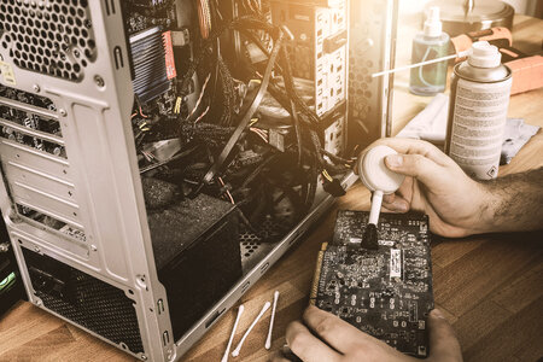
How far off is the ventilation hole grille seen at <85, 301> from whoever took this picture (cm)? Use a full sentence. The depth of the ventilation hole grille seen at <85, 301> is 96.3cm.
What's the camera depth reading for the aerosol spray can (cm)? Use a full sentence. The estimated depth of the aerosol spray can from the camera is 109.7cm.
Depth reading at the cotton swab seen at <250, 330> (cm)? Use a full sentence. The estimated depth of the cotton swab seen at <250, 330> from the camera is 98.6cm.
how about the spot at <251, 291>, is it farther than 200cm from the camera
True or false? false
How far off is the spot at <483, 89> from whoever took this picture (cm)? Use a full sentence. Along the camera's viewing axis, the spot at <483, 89> is 108.3cm out.
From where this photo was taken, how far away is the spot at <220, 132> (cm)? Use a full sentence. Relative to the camera, the spot at <220, 132> sits at a depth of 108.1cm.
